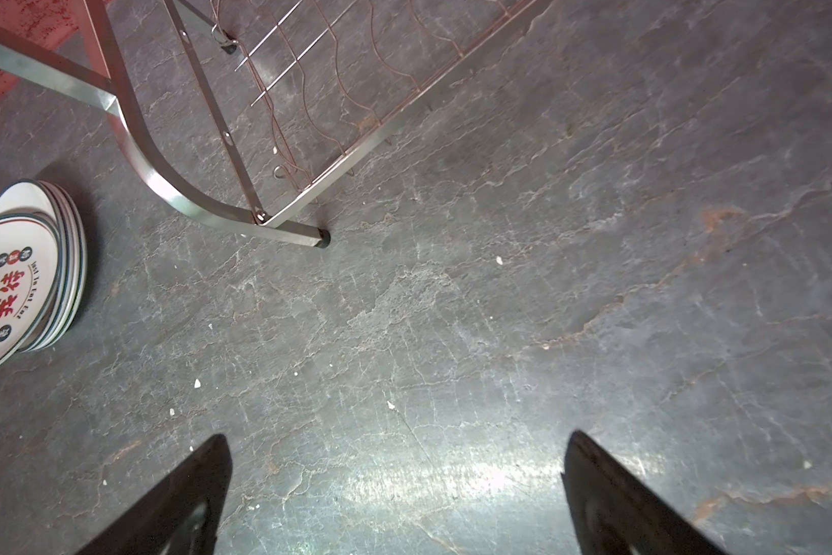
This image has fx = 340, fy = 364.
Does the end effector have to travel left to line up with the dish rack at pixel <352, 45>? yes
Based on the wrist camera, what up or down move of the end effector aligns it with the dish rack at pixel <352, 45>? 5 inches up
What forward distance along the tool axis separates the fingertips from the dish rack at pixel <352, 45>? 12 inches
